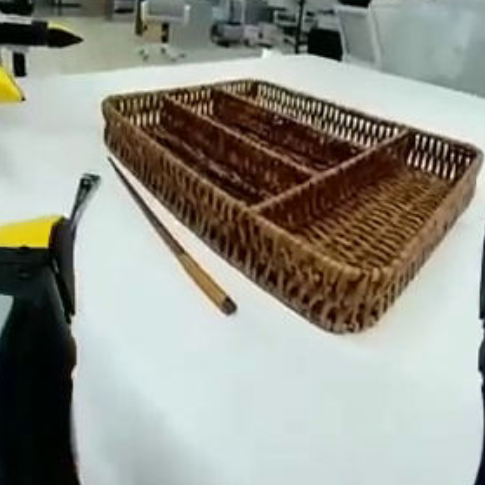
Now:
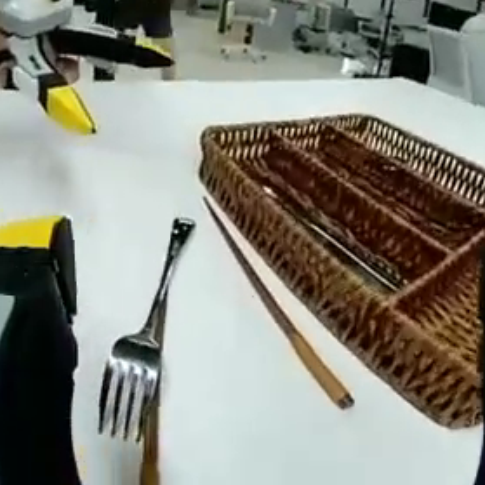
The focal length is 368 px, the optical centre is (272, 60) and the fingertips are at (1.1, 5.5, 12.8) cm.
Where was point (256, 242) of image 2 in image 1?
[151, 186]
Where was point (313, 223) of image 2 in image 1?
[203, 169]
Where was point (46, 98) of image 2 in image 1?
out of view
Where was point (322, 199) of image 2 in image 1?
[210, 148]
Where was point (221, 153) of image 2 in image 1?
[122, 119]
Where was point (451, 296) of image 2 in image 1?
[330, 219]
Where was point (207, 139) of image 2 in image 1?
[108, 107]
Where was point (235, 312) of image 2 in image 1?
[133, 240]
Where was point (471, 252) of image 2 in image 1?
[343, 178]
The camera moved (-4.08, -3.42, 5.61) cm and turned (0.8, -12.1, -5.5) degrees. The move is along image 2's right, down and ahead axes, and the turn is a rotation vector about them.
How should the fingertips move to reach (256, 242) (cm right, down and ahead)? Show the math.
Same point in image 1: (151, 186)
Lens distortion: too large to triangulate
Estimated depth ~ 26.7 cm
Right of the camera ~ -1.3 cm
Down from the camera ~ 14.5 cm
Offset = (right, down, depth) - fingertips = (-1.3, 14.5, 26.7) - (1.1, 5.5, 12.8) = (-2.4, 9.0, 13.9) cm
If I closed now, would that point be between the fingertips? no
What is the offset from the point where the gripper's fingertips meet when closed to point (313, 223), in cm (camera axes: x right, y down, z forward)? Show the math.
Same point in image 1: (203, 169)
Lens distortion: too large to triangulate
Estimated depth ~ 30.4 cm
Right of the camera ~ 3.7 cm
Down from the camera ~ 14.6 cm
Offset = (right, down, depth) - fingertips = (3.7, 14.6, 30.4) - (1.1, 5.5, 12.8) = (2.6, 9.1, 17.6) cm
If I closed now, would that point be between the fingertips? no
